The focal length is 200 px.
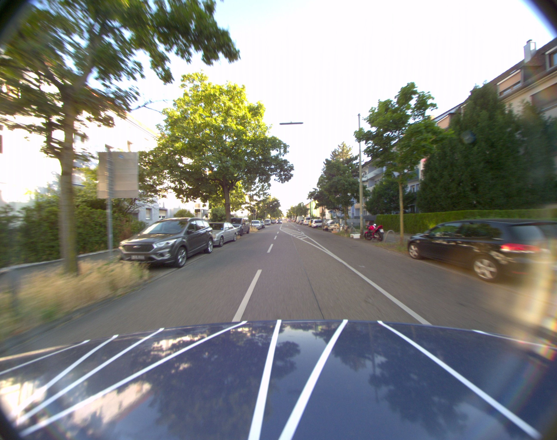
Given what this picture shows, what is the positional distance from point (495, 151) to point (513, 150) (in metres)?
1.00

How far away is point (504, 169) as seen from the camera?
11.4 meters

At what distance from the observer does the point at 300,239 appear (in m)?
15.3

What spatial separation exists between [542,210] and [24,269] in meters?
26.7

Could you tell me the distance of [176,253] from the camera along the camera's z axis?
6.32 meters

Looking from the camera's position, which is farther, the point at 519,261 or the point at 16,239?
the point at 16,239

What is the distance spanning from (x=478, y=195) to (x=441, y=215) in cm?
256

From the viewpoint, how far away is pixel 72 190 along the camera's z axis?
39.8 ft

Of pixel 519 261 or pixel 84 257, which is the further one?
pixel 84 257

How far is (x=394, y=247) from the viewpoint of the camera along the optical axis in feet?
32.7

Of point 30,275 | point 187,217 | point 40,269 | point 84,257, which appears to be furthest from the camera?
point 187,217

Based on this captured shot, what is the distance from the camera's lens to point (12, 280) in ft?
19.0

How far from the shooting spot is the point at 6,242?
650 cm

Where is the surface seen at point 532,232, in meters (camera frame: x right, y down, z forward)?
(5.51, 0.22, 4.26)

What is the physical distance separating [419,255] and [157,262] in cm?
866

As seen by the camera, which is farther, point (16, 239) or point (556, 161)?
point (556, 161)

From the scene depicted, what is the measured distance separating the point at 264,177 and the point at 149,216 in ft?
48.6

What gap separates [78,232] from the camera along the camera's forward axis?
8.71 metres

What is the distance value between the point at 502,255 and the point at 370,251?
17.8 feet

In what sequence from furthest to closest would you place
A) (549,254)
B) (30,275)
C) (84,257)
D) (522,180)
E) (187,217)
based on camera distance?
(187,217) → (522,180) → (84,257) → (30,275) → (549,254)

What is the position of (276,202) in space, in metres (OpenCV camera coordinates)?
(-1.07, -6.29, 61.72)

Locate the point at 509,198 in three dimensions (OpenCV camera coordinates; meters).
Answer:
(14.48, -1.47, 12.31)

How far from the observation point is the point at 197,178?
12087 mm
